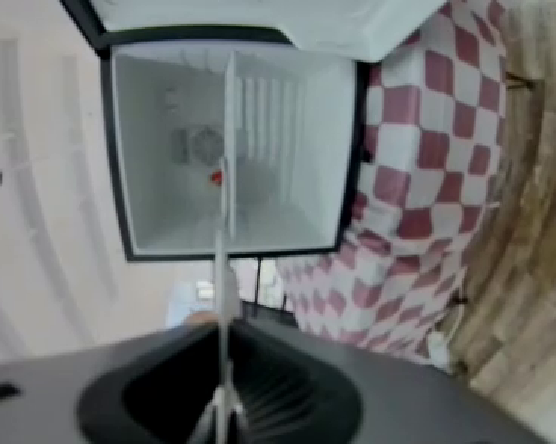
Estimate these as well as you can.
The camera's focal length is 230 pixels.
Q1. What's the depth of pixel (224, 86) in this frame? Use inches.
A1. Somewhere near 18.9 in.

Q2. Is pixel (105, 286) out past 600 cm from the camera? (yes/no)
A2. no

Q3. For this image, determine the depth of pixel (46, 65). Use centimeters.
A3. The depth is 161.7 cm.

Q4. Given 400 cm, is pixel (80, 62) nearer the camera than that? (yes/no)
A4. yes

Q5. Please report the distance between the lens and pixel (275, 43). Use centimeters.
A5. I'd say 29.8 cm.

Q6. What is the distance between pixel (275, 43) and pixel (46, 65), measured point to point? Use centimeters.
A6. My estimate is 371.7 cm.

